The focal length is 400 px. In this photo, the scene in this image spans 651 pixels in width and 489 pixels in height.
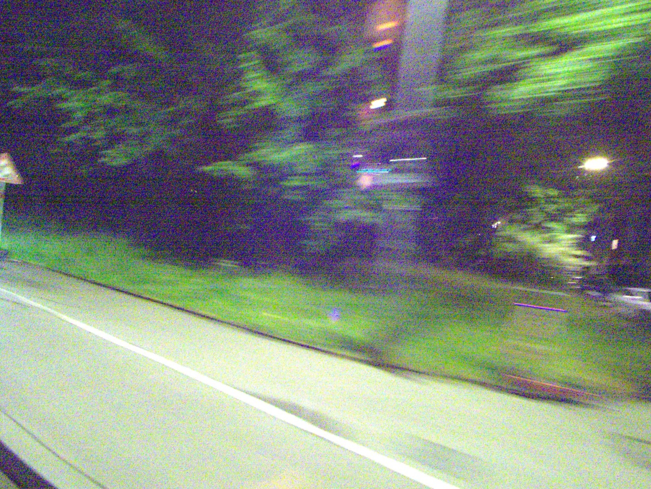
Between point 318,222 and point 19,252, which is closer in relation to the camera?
point 318,222

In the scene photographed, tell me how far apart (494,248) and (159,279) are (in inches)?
652

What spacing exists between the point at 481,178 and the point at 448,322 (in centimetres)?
573

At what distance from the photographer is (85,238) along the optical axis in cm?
1388

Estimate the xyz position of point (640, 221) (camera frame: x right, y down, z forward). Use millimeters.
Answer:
(35041, -2406, 43957)

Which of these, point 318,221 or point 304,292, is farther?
point 318,221

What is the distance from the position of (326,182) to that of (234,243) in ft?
34.7

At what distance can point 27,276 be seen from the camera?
8.69 m

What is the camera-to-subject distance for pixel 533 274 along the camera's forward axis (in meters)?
17.0

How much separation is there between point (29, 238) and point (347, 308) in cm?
1144

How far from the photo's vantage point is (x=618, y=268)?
38.7 m

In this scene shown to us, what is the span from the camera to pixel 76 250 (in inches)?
451

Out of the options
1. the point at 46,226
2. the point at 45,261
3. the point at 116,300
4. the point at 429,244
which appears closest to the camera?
the point at 116,300

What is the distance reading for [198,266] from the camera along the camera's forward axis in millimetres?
10855

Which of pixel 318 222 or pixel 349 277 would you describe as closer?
pixel 318 222

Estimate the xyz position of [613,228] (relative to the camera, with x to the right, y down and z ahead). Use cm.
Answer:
(3697, -196, 5075)

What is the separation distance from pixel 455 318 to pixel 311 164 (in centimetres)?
452

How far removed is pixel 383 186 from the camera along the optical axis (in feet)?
17.6

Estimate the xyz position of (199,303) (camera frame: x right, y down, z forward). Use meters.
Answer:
(-2.30, 1.03, 7.33)

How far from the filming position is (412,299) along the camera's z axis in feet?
31.1

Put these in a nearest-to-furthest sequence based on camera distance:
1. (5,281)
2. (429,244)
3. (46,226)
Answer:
(5,281) → (46,226) → (429,244)

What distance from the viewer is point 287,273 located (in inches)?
432

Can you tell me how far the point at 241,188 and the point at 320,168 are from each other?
2294mm
